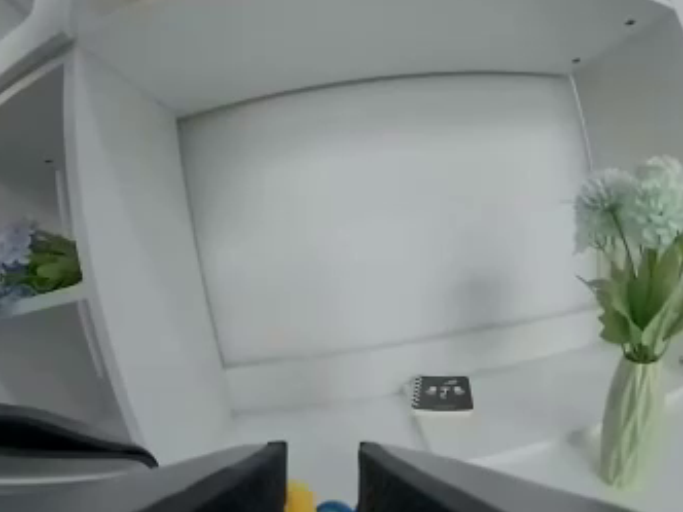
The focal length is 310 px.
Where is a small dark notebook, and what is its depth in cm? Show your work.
Pixel: (441, 393)
Edges: (410, 393), (470, 393)
Size in the image = 470 - 410 = 60 px
Actual size ≈ 8.6 cm
Distance = focal length × actual size / size in the image = 310 × 8.6 / 60 = 44.4 cm
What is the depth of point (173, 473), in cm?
7.5
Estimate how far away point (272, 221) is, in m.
0.477
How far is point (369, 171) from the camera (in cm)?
46.1
